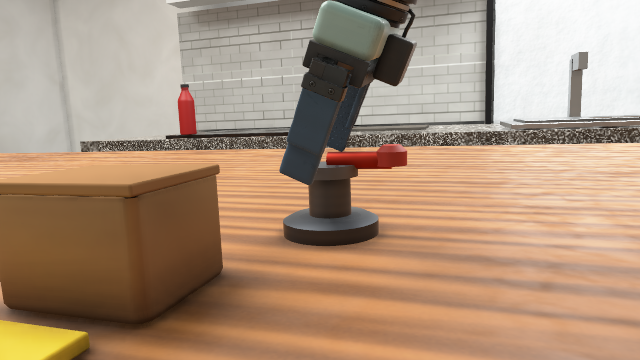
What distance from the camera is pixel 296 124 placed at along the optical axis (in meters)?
0.33

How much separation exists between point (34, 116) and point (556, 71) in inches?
151.91

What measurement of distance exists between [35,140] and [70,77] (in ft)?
2.06

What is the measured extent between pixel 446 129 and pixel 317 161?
1.95 metres

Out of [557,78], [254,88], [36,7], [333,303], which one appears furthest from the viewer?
[36,7]

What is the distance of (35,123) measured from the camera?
3596 mm

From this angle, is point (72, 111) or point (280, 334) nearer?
point (280, 334)

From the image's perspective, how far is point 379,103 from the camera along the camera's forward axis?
2.92 m

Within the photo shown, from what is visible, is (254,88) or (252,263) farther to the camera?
(254,88)

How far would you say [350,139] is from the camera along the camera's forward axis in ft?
6.65

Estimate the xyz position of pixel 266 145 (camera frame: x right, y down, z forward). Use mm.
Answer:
(-263, -170, 2159)

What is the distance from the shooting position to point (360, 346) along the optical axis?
23.3 cm

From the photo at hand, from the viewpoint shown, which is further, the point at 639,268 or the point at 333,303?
the point at 639,268

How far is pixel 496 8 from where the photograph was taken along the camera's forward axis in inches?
102.78

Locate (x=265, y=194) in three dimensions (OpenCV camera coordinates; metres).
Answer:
(-0.088, 0.023, 0.707)

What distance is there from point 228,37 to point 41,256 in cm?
313.1

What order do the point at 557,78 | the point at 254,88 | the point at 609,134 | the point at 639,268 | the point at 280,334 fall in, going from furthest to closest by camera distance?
the point at 254,88 > the point at 557,78 > the point at 609,134 > the point at 639,268 > the point at 280,334

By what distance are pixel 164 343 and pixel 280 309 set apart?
0.237ft

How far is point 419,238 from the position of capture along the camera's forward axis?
16.83 inches

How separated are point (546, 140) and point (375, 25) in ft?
5.66

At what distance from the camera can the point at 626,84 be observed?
2473 mm

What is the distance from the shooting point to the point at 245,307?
28.7 cm

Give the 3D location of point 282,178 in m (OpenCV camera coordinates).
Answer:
(-0.076, -0.003, 0.883)
